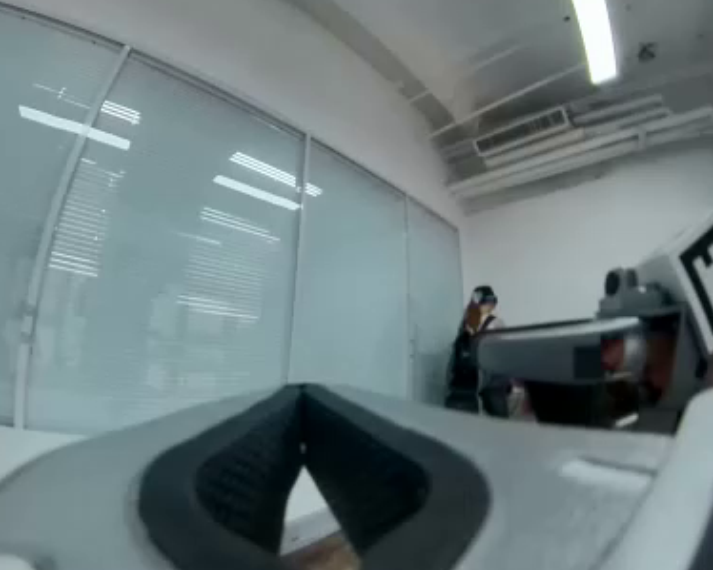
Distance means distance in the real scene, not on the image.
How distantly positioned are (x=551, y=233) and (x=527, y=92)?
167.7 cm

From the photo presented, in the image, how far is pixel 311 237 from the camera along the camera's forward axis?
77.74 inches

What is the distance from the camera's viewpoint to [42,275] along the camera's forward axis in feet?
2.58

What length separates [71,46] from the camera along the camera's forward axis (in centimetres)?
73.4

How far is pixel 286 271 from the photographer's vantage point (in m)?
1.81

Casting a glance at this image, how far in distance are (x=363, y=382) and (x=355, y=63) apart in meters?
3.14

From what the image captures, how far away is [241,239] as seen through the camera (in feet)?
5.16

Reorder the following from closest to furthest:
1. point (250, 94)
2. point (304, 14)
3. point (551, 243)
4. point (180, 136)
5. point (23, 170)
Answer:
point (23, 170), point (180, 136), point (250, 94), point (304, 14), point (551, 243)

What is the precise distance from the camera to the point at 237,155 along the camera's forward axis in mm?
1569

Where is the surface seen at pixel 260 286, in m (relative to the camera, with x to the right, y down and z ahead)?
(-0.570, 0.019, 1.656)

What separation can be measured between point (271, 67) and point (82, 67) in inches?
54.11

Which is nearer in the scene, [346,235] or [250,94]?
[250,94]

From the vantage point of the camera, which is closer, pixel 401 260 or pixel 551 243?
pixel 401 260

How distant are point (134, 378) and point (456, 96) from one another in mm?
4047

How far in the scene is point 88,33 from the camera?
782 millimetres

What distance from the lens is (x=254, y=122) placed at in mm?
1675

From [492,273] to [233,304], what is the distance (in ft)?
10.84

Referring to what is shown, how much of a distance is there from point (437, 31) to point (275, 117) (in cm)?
196.9

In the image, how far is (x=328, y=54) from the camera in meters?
2.31

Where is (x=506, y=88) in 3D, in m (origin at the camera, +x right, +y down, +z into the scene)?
(1.884, -2.200, 2.889)

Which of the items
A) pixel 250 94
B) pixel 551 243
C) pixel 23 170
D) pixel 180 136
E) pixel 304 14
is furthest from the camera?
pixel 551 243

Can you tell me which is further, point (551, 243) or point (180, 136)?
point (551, 243)

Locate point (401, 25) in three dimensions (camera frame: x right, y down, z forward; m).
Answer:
(0.577, -2.442, 2.181)
